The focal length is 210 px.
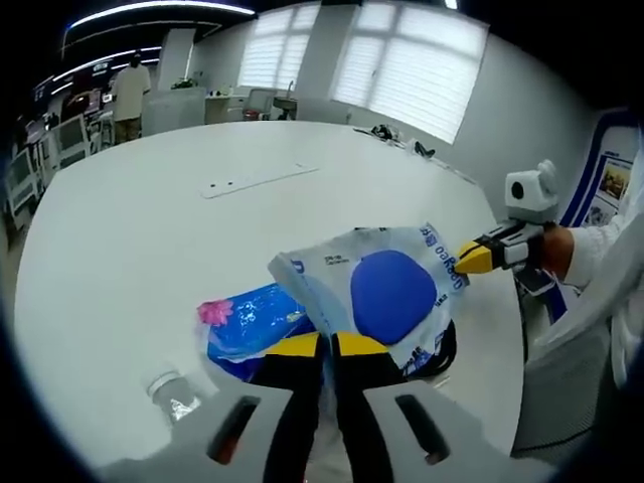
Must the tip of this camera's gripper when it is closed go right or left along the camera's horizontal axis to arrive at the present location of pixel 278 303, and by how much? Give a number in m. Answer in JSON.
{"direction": "left", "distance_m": 0.044}

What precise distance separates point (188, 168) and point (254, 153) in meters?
0.186

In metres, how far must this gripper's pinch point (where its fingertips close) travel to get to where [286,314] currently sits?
0.069

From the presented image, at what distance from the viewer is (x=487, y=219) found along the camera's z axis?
65.5 centimetres

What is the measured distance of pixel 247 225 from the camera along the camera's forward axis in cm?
27.7

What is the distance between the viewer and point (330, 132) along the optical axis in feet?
3.357

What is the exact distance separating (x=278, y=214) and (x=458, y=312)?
0.304 metres

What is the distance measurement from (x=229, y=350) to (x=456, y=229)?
532mm

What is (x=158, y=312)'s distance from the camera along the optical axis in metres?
0.144

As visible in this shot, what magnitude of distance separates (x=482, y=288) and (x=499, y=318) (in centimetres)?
6.9

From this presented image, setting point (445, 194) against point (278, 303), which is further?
point (445, 194)

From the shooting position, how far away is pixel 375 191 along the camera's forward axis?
493mm

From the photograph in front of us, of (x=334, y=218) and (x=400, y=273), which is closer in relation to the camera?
(x=400, y=273)

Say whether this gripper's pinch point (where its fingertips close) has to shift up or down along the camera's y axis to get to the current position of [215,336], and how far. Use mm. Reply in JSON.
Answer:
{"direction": "down", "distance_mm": 25}

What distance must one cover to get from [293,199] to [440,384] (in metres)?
0.348

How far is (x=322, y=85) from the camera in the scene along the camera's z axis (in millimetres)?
2377

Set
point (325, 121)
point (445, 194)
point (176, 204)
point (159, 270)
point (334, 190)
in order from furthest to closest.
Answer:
point (325, 121), point (445, 194), point (334, 190), point (176, 204), point (159, 270)

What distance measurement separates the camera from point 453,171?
1.316 meters

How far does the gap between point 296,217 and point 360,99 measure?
8.523 ft

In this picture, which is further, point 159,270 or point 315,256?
point 159,270

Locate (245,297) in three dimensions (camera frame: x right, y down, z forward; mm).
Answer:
(-79, 55, 186)

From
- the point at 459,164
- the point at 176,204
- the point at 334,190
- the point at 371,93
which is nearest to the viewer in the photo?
the point at 176,204

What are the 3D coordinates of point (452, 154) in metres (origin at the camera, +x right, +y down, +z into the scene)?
(1.364, -0.936, 1.911)

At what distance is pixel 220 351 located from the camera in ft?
0.385

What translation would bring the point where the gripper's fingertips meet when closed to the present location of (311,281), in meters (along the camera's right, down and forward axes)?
(-0.008, -0.025, 0.003)

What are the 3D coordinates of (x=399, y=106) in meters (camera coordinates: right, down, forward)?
(0.831, -1.546, 2.008)

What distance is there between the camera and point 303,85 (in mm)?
2519
